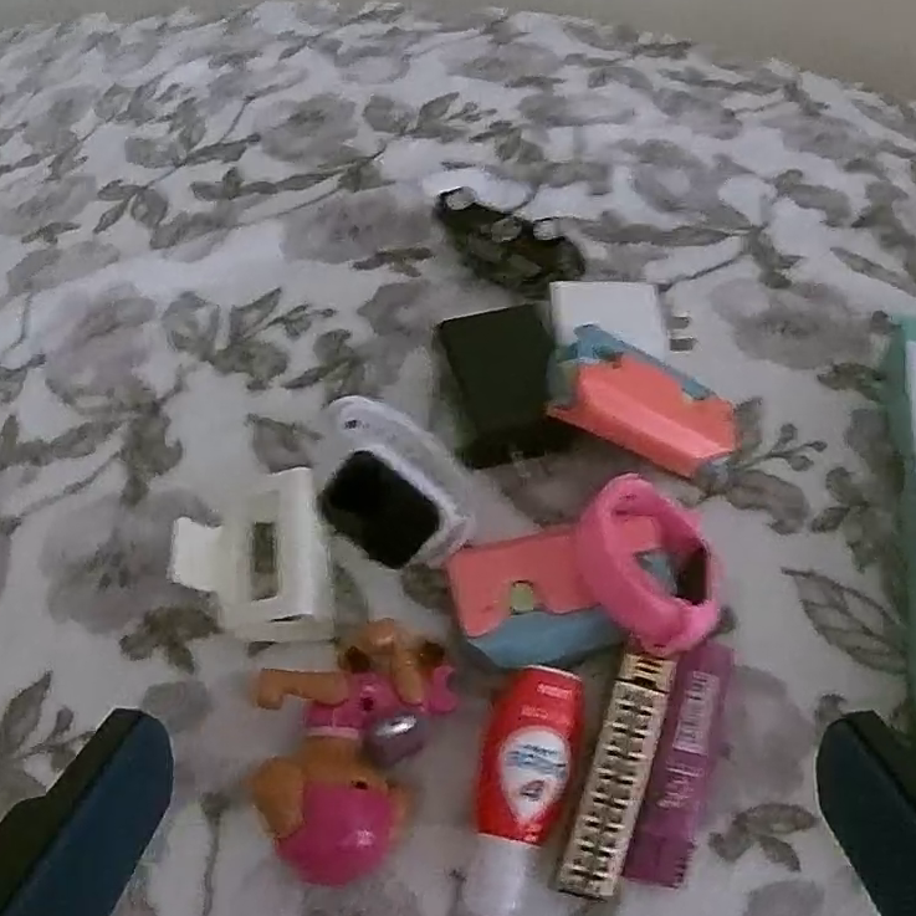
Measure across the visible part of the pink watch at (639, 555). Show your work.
Physical size ≈ 5.3 cm
Edge pixels: (589, 505), (713, 629)
Size in pixels = √((713 − 589)² + (629 − 505)²) = 175 px
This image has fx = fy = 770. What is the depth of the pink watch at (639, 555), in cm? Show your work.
Distance from the camera = focal length × physical size / size in pixels = 770 × 5.3 / 175 = 23.3 cm
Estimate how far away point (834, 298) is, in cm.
33.1
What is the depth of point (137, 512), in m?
0.269
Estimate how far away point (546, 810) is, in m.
0.203
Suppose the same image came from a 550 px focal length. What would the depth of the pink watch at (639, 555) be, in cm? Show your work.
Distance from the camera = focal length × physical size / size in pixels = 550 × 5.3 / 175 = 16.7 cm
